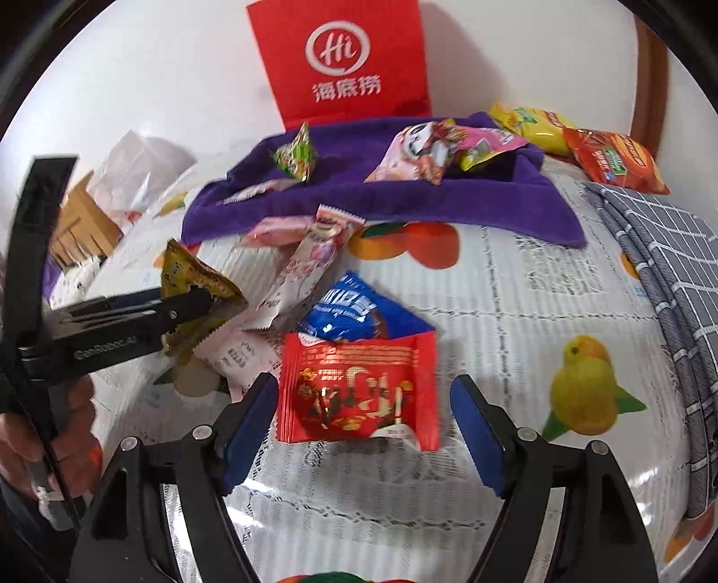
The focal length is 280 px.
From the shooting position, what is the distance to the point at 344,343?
0.13m

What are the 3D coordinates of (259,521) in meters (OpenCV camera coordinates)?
(-0.053, 0.108, 0.100)

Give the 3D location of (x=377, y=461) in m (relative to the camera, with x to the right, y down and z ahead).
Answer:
(0.006, 0.073, 0.115)

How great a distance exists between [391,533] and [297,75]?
1.581ft

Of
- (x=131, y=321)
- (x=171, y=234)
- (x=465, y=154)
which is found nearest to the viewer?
(x=131, y=321)

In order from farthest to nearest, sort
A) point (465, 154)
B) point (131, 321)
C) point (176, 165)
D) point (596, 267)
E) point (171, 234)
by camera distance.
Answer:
point (176, 165), point (171, 234), point (465, 154), point (596, 267), point (131, 321)

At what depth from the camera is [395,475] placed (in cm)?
11.0

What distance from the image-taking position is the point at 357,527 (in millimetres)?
96

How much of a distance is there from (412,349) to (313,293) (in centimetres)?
8.9

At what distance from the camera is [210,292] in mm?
172

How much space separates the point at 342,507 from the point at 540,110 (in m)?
0.54

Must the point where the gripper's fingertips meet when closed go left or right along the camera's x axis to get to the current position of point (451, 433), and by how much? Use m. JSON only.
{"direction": "right", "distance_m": 0.041}

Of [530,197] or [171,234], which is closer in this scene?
[530,197]

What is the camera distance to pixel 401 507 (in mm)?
100

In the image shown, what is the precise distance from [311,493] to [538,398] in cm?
12.6

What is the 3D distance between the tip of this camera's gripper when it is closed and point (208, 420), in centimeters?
10.1

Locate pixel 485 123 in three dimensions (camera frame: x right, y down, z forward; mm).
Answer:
(163, -245, 287)

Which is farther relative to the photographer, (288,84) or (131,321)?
(288,84)

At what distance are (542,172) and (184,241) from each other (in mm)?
432

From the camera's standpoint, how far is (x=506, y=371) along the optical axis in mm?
134

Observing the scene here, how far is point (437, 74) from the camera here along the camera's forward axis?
339 millimetres

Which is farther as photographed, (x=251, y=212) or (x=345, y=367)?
(x=251, y=212)

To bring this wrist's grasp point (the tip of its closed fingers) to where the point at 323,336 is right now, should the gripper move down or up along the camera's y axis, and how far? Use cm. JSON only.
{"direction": "up", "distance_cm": 2.0}

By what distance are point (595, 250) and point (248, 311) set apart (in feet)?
0.95

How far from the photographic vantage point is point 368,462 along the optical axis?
11.6 cm

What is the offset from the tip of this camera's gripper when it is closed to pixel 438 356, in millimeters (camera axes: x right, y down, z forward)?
(39, -8, 18)

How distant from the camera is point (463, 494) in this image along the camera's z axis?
9.9cm
